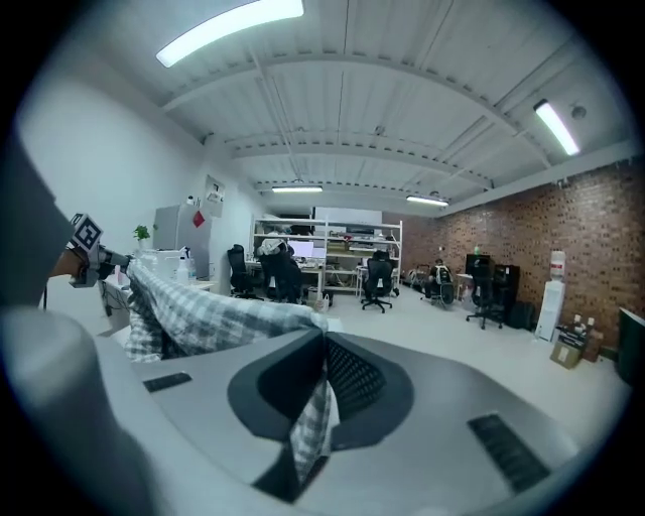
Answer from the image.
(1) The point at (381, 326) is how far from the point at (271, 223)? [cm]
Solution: 359.0 centimeters
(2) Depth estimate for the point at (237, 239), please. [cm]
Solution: 304.1 centimeters
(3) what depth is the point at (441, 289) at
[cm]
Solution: 260.3 centimeters
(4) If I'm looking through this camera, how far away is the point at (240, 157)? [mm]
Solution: 2204 millimeters
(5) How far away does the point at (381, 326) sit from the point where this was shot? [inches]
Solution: 82.2 inches
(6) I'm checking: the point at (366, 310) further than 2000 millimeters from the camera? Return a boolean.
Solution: true
